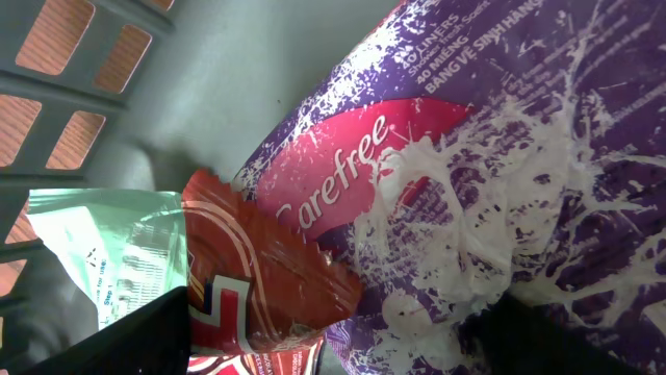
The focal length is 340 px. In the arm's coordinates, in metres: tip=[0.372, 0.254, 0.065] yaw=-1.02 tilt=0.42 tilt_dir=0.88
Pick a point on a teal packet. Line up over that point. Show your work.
Teal packet: at (111, 230)
Where the gripper would land: (331, 308)
Gap right in the picture ≈ -0.075 m
Gap up in the picture ≈ 0.018 m
Picture right, in the arm's axes = (cos(yaw), sin(yaw)) = (cos(-1.02), sin(-1.02)) = (0.523, -0.852)
Picture up, in the arm's axes = (-sin(yaw), cos(yaw)) = (0.852, 0.523)
Move = gap right * picture right + gap up * picture up = -0.075 * (0.523, -0.852) + 0.018 * (0.852, 0.523) = (-0.024, 0.073) m
Target = tip + move = (0.372, 0.254) + (-0.024, 0.073) = (0.348, 0.327) m
Distance to move = sqrt((-0.024)^2 + 0.073^2) = 0.077 m
Lined up already (within 0.02 m)? 0.077 >= 0.02, so no
